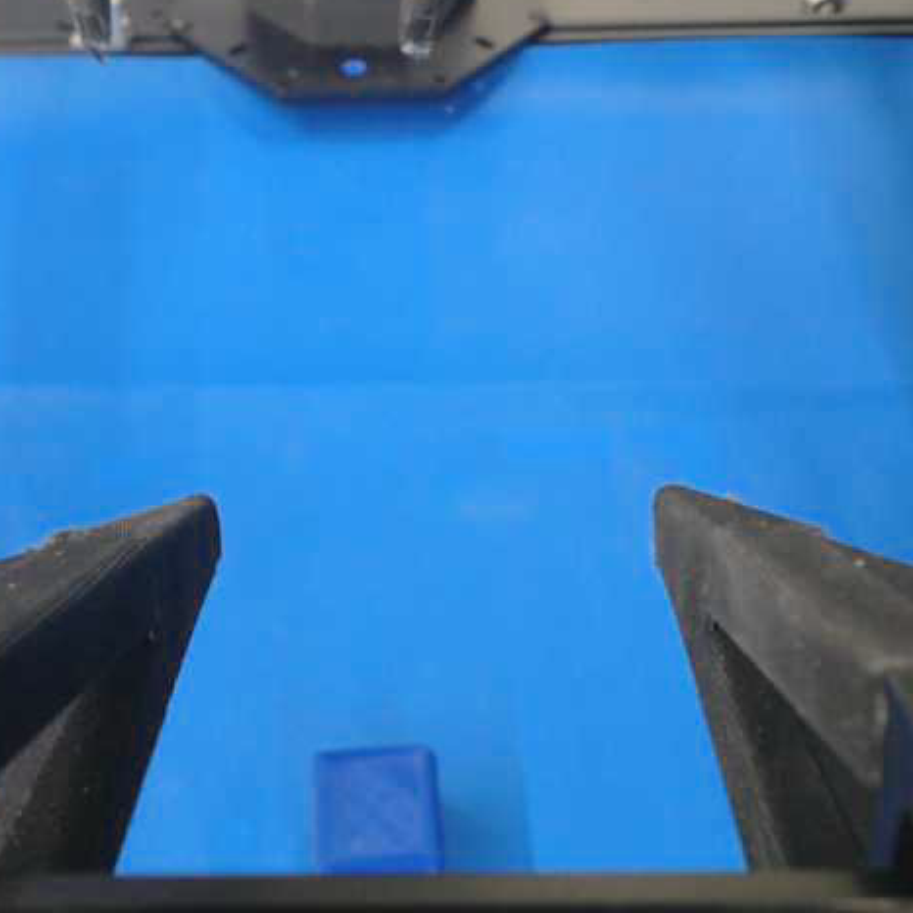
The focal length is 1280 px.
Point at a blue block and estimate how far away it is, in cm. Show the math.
Position in the image: (377, 804)
Opposite edges: (316, 810), (437, 810)
Span in the image = 437 - 316 = 121 px
True span ~ 3.6 cm
Depth = focal length * true span / span in the image = 1280 * 3.6 / 121 = 38.1 cm
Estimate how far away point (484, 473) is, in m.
0.505
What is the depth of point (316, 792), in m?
0.383
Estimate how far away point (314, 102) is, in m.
0.642
